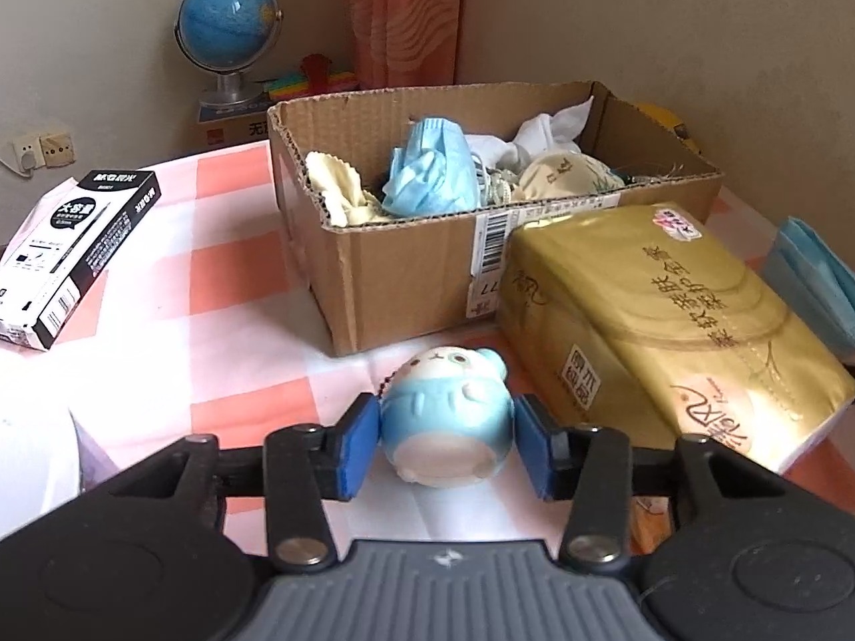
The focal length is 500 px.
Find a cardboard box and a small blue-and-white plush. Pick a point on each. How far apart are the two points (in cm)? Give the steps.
Cardboard box: at (37, 286), depth ≈ 20.7 cm
Small blue-and-white plush: at (447, 403), depth ≈ 12.6 cm
Gap in the image plane ≈ 23.0 cm
Depth gap = 20.7 − 12.6 = 8.1 cm
Straight-line distance = √(gap in the image plane² + depth gap²) = √(23.0² + 8.1²) = 24.4 cm
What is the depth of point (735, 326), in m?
0.159
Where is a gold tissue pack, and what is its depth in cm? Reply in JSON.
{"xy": [640, 328], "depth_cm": 15.6}
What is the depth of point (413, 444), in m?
0.126
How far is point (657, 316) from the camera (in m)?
0.161
